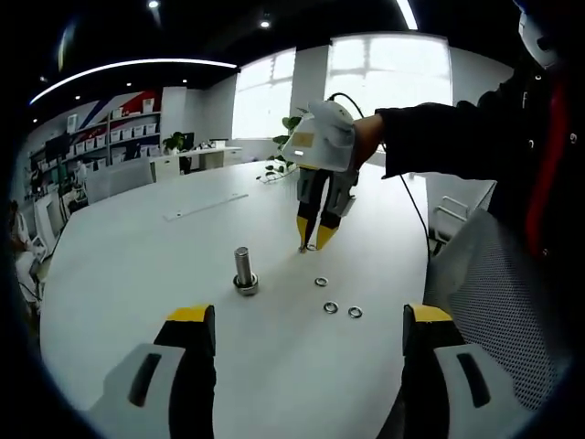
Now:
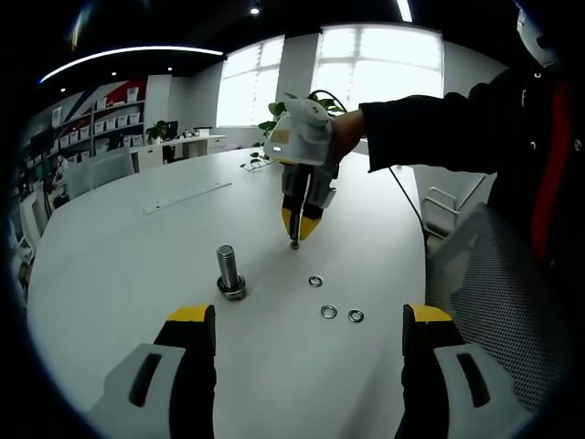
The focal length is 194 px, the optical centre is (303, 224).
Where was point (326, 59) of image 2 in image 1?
[338, 71]
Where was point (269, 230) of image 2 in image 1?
[282, 237]
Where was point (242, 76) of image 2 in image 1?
[256, 89]
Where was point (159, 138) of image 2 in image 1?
[176, 149]
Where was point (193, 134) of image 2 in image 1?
[209, 146]
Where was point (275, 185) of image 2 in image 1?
[290, 196]
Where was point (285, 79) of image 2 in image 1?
[298, 91]
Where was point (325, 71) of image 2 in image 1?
[337, 83]
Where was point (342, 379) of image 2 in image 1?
[340, 368]
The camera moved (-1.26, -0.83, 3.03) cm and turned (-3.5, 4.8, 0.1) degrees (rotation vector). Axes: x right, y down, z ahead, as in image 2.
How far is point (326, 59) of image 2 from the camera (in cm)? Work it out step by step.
In image 1: (338, 71)
Lens distortion: too large to triangulate
Depth by eye ~ 205.9 cm
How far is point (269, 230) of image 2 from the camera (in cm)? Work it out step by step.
In image 1: (282, 237)
Lens distortion: small
Without the rotation = (282, 237) rotated by (3.5, -4.8, -0.1) degrees = (265, 225)
Shift in y = 225 - 230 = -5 px, too small to triangulate
Depth by eye ~ 36.5 cm
